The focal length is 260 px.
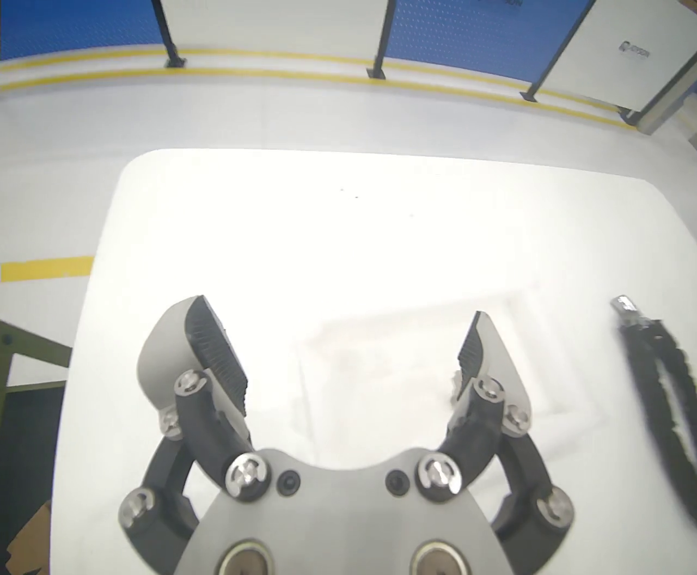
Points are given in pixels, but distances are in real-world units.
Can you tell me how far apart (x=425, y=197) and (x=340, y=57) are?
2.302 metres

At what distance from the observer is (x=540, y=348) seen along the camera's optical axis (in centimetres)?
28.6

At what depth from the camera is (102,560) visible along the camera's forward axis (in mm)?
157

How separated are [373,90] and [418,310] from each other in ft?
7.415

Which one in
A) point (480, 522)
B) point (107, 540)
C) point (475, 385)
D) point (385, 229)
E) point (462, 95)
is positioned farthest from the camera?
point (462, 95)

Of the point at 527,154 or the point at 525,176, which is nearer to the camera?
the point at 525,176

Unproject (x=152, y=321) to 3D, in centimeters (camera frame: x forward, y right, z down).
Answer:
(22.9, -17.4, 2.0)

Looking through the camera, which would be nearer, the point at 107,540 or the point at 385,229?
the point at 107,540

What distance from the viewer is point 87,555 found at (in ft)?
0.512

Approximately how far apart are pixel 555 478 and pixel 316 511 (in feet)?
0.977

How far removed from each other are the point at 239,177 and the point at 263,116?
166.9 centimetres

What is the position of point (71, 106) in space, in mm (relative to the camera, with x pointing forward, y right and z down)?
(1403, -1664, -1178)

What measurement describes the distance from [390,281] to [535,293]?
19.1cm

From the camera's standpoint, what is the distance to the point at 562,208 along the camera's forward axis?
1.314ft

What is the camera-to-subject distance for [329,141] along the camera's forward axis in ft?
5.199

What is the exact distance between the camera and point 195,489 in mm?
187

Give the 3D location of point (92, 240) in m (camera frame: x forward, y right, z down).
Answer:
(1.087, -1.115, -0.260)

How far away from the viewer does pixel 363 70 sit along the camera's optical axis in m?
1.945

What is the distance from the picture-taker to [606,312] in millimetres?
326

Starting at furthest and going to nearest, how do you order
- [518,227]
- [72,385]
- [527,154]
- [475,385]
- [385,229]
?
[527,154] > [518,227] > [385,229] > [72,385] > [475,385]

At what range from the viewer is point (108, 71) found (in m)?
1.525

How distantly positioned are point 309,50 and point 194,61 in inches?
32.28

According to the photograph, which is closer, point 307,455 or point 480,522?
point 480,522
